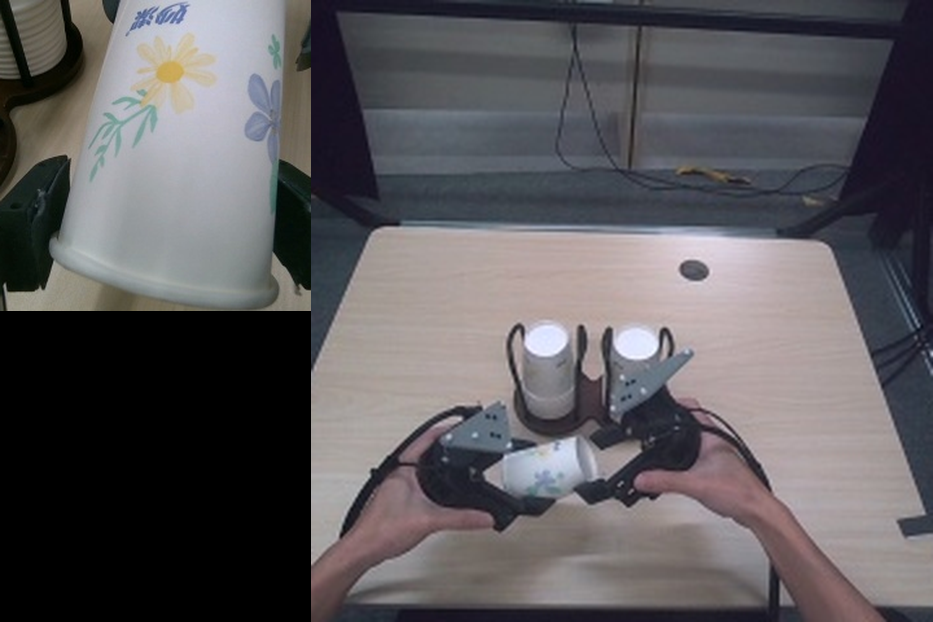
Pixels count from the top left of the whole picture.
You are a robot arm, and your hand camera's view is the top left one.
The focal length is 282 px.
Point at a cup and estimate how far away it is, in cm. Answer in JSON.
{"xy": [182, 161], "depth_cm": 5.1}
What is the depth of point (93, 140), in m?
0.06
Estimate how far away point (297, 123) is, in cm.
21.6
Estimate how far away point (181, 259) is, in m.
0.05
